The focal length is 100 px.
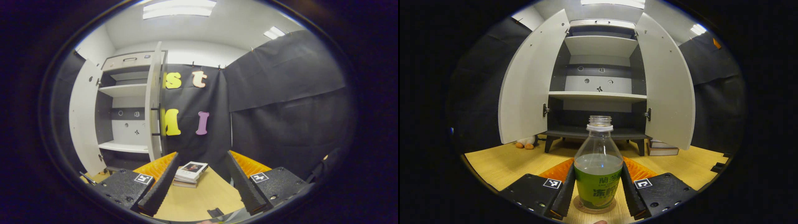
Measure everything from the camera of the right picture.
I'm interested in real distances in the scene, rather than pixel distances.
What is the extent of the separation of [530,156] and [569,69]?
687 millimetres

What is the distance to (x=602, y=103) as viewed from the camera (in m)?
0.65

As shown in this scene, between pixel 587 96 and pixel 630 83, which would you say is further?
pixel 630 83

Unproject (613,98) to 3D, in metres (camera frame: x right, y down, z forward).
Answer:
(0.075, -0.081, 0.485)

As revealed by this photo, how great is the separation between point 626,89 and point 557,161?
664 mm

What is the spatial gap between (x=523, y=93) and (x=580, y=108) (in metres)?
0.44

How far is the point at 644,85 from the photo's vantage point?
0.45 metres

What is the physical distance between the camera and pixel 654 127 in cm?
35.2

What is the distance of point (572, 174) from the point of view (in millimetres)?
94

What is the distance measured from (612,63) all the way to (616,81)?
174mm

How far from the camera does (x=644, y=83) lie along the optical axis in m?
0.45

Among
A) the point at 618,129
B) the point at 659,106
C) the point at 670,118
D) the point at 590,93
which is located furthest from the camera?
the point at 618,129

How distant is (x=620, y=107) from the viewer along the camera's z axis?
25.70 inches

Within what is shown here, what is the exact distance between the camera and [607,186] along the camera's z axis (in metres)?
0.09

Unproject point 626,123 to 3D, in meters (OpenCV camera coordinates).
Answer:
(0.194, 0.077, 0.661)

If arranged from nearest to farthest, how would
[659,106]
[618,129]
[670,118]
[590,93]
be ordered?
[670,118]
[659,106]
[590,93]
[618,129]

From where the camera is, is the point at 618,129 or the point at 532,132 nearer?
the point at 532,132

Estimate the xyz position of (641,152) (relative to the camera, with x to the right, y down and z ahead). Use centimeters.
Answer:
(22.9, 23.2, 45.2)

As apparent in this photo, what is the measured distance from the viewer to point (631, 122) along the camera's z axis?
25.27 inches

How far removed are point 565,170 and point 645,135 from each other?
407mm

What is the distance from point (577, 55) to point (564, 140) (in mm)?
738

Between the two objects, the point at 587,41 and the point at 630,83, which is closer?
the point at 587,41

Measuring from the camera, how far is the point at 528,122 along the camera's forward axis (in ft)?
0.86
